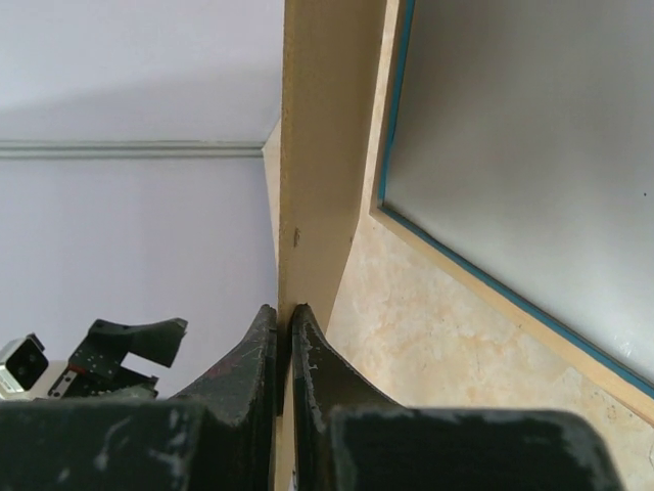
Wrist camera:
Depth of pixel (428,230) from the viewer?
Options: 45.4 centimetres | 26.7 centimetres | 15.7 centimetres | 9.3 centimetres
Answer: 45.4 centimetres
Distance from pixel (244,307) to pixel (436,367)?
Options: 38.2 centimetres | 155.5 centimetres | 61.0 centimetres | 97.4 centimetres
Answer: 61.0 centimetres
When you look at this photo, can you tell me which of the two, pixel (436,367) or pixel (357,251), is positioned farther away from the camera that took it?
Options: pixel (436,367) | pixel (357,251)
Answer: pixel (357,251)
depth from camera for pixel (94,227)
Options: 50.1 centimetres | 91.3 centimetres | 27.5 centimetres | 15.1 centimetres
Answer: 91.3 centimetres
Depth to pixel (105,150), please.
Options: 93.7 centimetres | 186.8 centimetres | 742.5 centimetres | 372.4 centimetres
Answer: 93.7 centimetres
distance from camera to pixel (383,322)?
Options: 81.8 centimetres | 55.5 centimetres
Answer: 55.5 centimetres
what depth is pixel (244,307) at
Options: 99.0 centimetres | 187.2 centimetres
Answer: 99.0 centimetres
Using depth, how far is pixel (94,227) from pixel (357,251)?
Options: 40.4 centimetres | 17.2 centimetres | 26.3 centimetres | 61.9 centimetres
Answer: 61.9 centimetres
